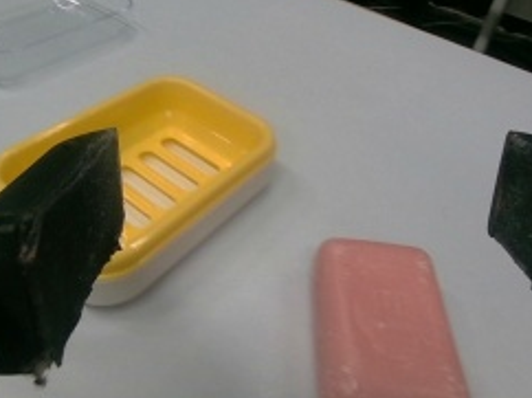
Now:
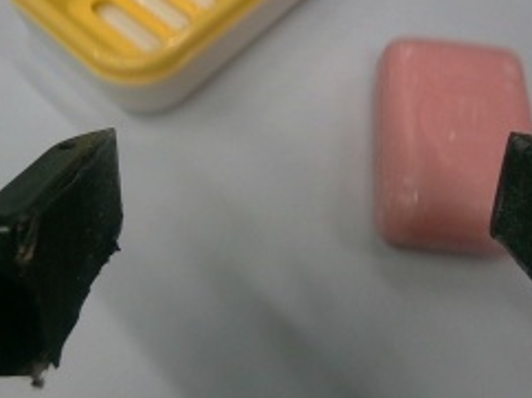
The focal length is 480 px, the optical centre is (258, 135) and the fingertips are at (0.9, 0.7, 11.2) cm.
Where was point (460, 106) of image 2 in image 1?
[385, 298]
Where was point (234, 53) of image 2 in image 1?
[189, 249]
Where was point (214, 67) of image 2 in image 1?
[171, 262]
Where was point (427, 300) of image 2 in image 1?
out of view
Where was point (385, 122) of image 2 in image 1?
[323, 313]
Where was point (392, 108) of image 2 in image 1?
[328, 300]
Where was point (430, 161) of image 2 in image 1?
[364, 349]
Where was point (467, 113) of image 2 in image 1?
[391, 304]
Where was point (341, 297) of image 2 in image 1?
out of view
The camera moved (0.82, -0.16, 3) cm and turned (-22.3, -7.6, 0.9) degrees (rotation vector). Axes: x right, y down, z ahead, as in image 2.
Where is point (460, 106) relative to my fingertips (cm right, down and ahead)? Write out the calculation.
Same point in image 1: (385, 298)
Lens distortion: small
Corrected for the turn = (385, 298) rotated by (22.3, 7.6, -0.9) degrees = (449, 105)
Parallax in x = 449 - 460 = -11 px
Pixels from centre = 449 - 258 = 191 px
Depth = (focal length · move right - pixels from centre · move ahead) / parallax = (480 · 0.82 - 191 · 3) / (-11) = (393.6 - 573) / (-11) = -179.4 / (-11) = 16.3 cm
Right of the camera = (x - centre x) · depth / focal length = (460 - 258) · 16.3 / 480 = 6.9 cm
Down from the camera = (y - centre y) · depth / focal length = (106 - 135) · 16.3 / 480 = -1.0 cm
From the fingertips = (right, down, depth) - fingertips = (6.9, -1.0, 16.3) - (0.9, 0.7, 11.2) = (6.0, -1.7, 5.1) cm
Would the fingertips close on that exact spot? no
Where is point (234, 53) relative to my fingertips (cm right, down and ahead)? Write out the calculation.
Same point in image 1: (189, 249)
Lens distortion: small
Corrected for the turn = (189, 249) rotated by (22.3, 7.6, -0.9) degrees = (255, 60)
Parallax in x = 255 - 234 = 21 px
Pixels from centre = 255 - 258 = -3 px
Depth = (focal length · move right - pixels from centre · move ahead) / parallax = (480 · 0.82 - (-3) · 3) / 21 = (393.6 - (-9)) / 21 = 402.6 / 21 = 19.2 cm
Right of the camera = (x - centre x) · depth / focal length = (234 - 258) · 19.2 / 480 = -1.0 cm
Down from the camera = (y - centre y) · depth / focal length = (53 - 135) · 19.2 / 480 = -3.3 cm
From the fingertips = (right, down, depth) - fingertips = (-1.0, -3.3, 19.2) - (0.9, 0.7, 11.2) = (-1.9, -4.0, 8.0) cm
Would the fingertips close on that exact spot? no
